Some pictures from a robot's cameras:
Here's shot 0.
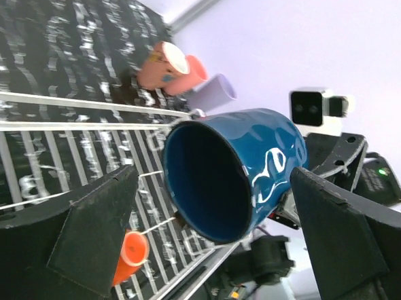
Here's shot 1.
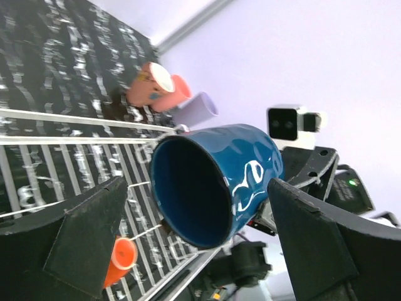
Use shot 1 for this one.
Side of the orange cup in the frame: left.
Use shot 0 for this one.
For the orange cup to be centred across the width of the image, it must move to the right.
